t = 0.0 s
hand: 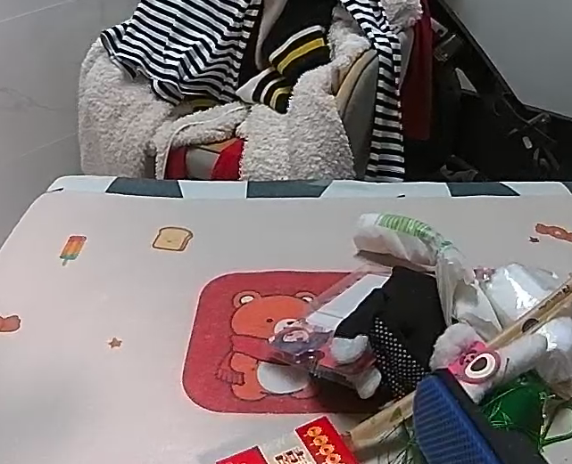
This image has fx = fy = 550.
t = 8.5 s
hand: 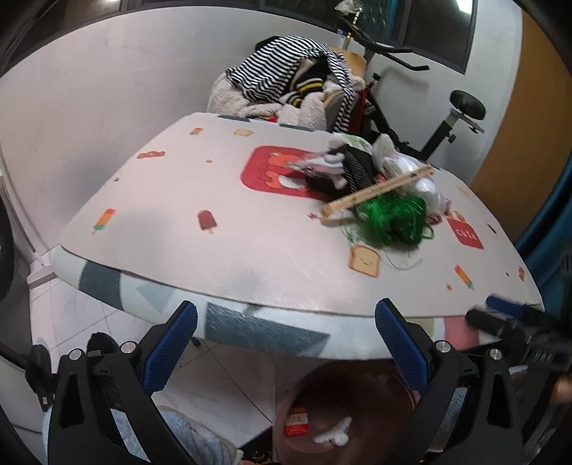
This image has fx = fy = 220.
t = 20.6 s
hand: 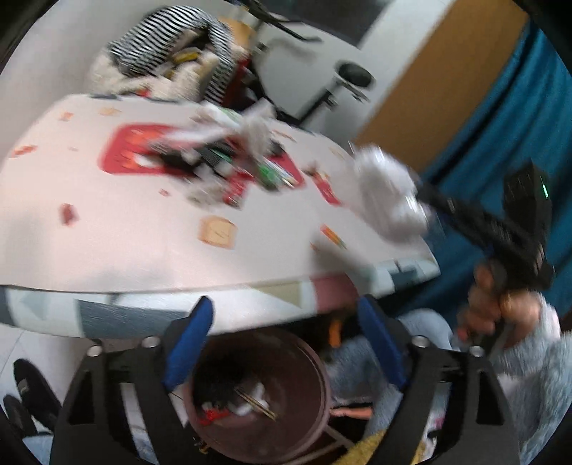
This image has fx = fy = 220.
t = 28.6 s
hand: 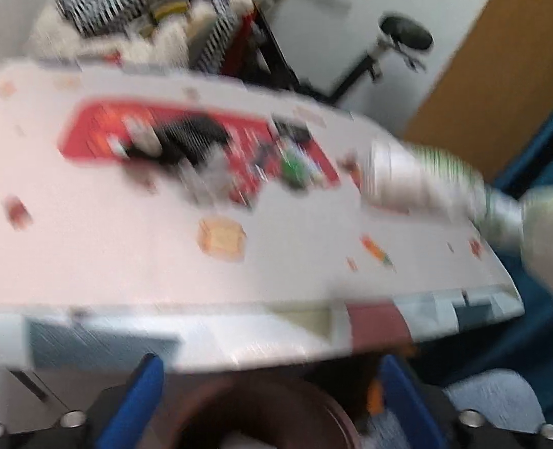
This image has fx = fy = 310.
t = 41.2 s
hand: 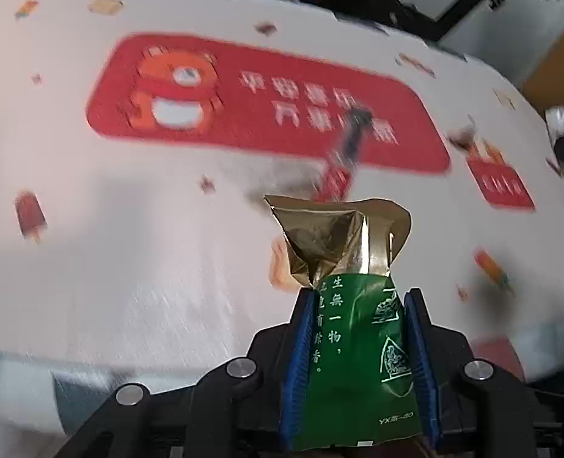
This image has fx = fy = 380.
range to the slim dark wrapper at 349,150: 33.5 cm
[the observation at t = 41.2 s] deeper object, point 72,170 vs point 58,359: point 72,170
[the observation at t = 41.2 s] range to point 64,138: 27.0 cm
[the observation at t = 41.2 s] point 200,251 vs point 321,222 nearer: point 321,222
